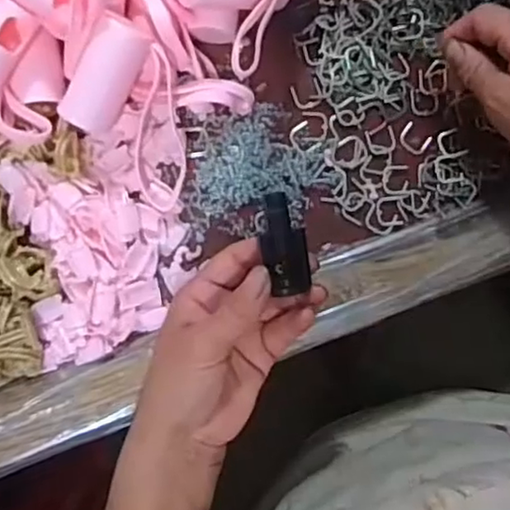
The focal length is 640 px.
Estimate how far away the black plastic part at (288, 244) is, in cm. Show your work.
Edge pixels: (274, 192), (291, 296)
True size ≈ 5.6 cm
Apparent size = √((291 - 274)² + (296 - 192)²) = 105 px
Distance = focal length × true size / apparent size = 640 × 5.6 / 105 = 34.1 cm
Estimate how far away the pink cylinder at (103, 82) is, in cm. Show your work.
Edge pixels: (130, 22), (79, 128)
True size ≈ 6.5 cm
Apparent size = √((130 - 79)² + (128 - 22)²) = 118 px
Distance = focal length × true size / apparent size = 640 × 6.5 / 118 = 35.3 cm
